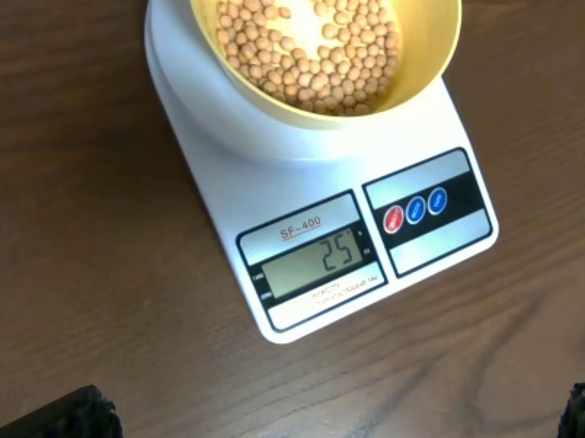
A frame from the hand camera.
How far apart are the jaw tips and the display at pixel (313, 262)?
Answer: 157mm
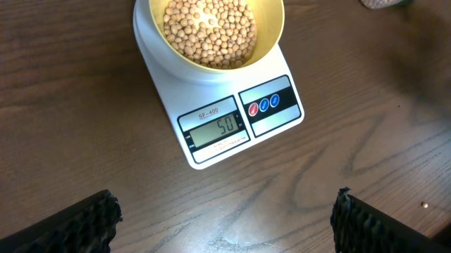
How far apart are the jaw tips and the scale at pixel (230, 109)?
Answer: 167mm
